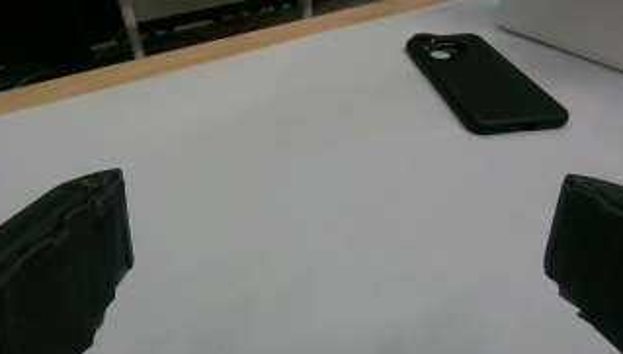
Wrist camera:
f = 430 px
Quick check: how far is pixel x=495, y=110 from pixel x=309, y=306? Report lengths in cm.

Approximately 21.3 cm

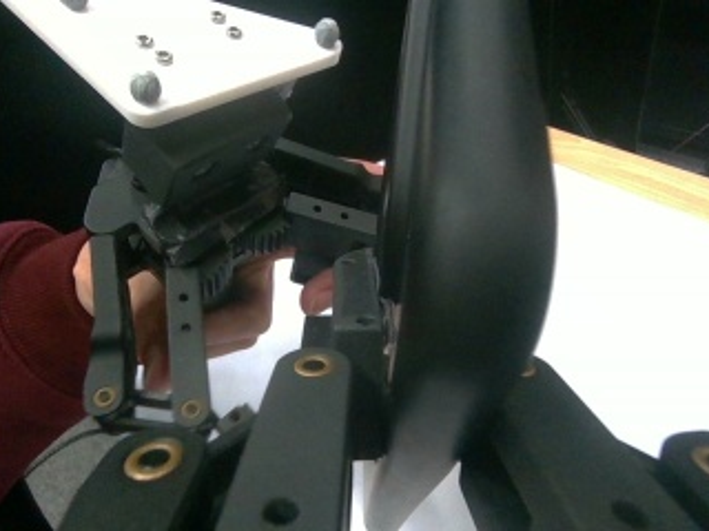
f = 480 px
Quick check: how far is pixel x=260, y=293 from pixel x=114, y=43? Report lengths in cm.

Approximately 11.3 cm

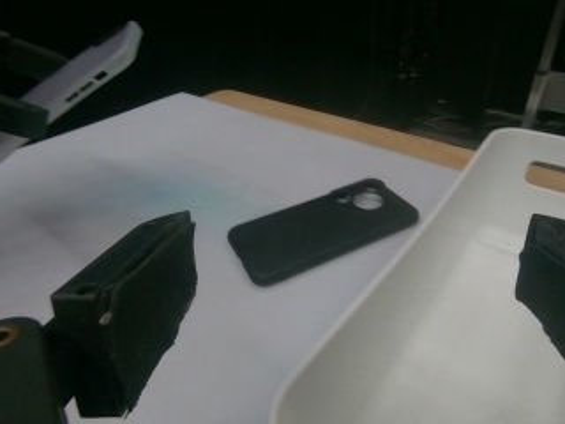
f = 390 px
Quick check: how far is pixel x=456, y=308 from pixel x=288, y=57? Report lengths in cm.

Approximately 151.1 cm

